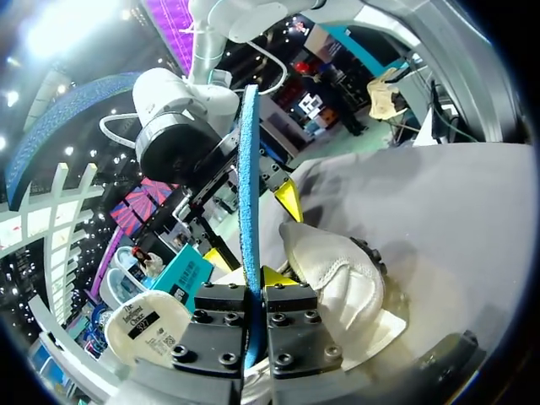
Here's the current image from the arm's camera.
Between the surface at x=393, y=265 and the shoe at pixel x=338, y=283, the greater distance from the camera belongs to the surface at x=393, y=265.
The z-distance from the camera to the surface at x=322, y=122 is 472.4 cm.
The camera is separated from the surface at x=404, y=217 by 16.2 cm.
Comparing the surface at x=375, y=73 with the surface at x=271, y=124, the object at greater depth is the surface at x=271, y=124.
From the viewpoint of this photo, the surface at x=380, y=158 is 29.3 cm away.
